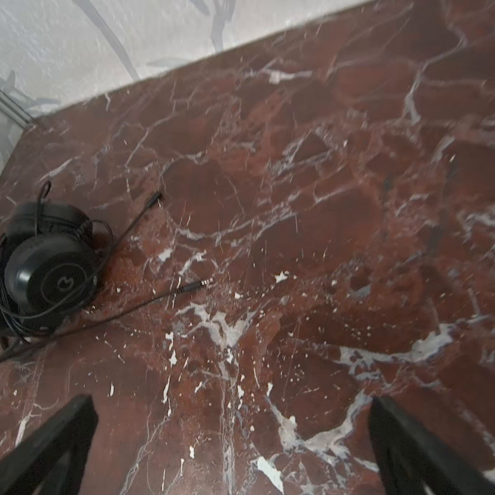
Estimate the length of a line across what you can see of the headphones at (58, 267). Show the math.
Physical size ≈ 13.9 cm
Edges: (5, 232), (95, 292)
Size in the image = √((95 − 5)² + (292 − 232)²) = 108 px
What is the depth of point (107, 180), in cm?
48.3
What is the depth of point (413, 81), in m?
0.32
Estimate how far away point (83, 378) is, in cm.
34.0
